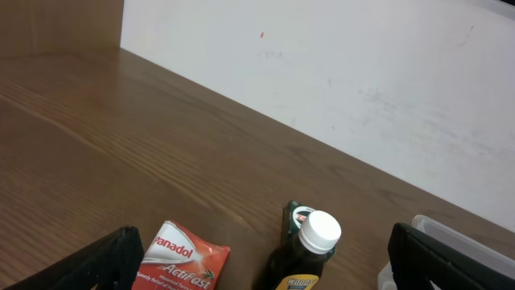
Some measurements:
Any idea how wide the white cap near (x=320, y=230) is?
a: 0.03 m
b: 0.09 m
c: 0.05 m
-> a: 0.03 m
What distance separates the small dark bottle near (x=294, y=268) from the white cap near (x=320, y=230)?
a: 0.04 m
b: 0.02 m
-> a: 0.04 m
